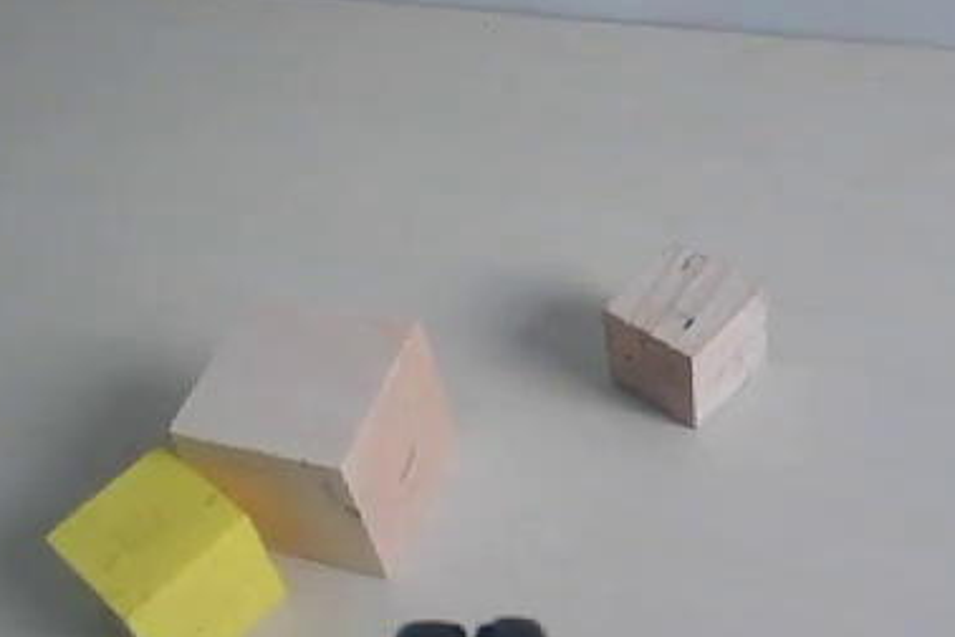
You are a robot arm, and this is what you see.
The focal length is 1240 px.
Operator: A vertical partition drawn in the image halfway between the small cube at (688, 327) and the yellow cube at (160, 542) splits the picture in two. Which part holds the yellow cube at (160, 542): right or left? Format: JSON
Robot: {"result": "left"}
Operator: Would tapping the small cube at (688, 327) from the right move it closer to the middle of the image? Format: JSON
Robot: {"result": "yes"}
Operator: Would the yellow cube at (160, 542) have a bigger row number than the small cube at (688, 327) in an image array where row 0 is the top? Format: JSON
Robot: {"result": "yes"}
